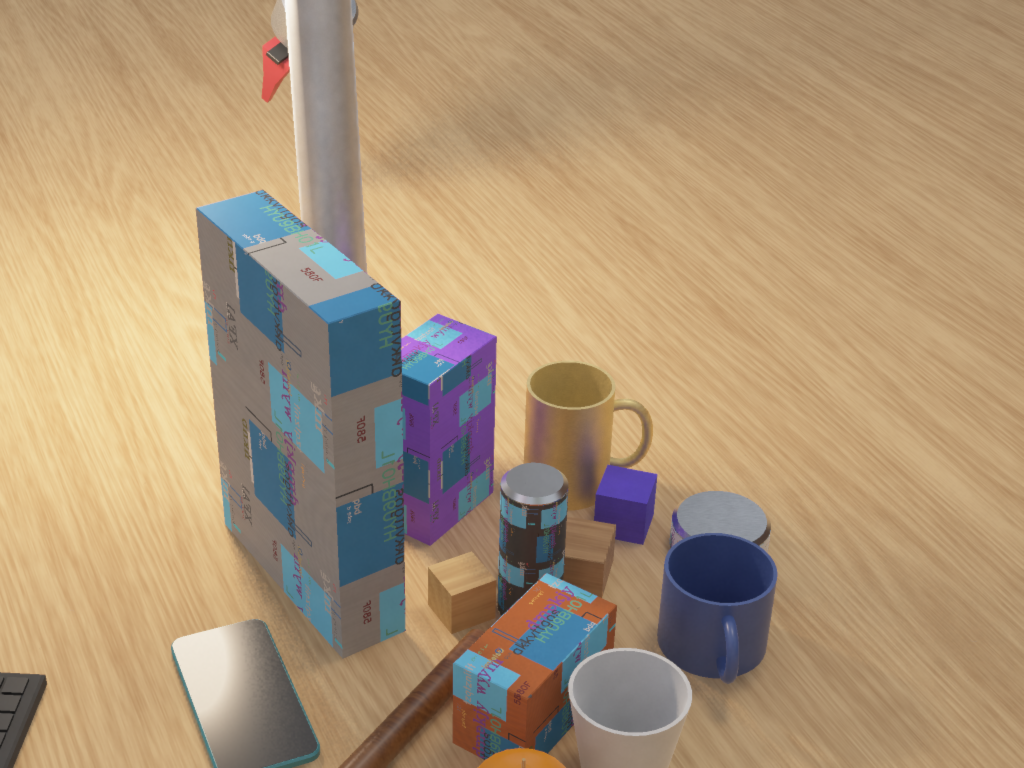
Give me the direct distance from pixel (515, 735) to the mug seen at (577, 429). 0.32 metres
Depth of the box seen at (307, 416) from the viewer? 1.18 metres
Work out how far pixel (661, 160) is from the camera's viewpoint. 2.05 metres
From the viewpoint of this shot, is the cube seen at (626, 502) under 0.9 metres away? no
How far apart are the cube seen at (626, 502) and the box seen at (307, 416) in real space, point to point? 0.33 metres
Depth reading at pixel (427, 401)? 1.31 metres
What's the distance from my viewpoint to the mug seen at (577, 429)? 1.39 metres
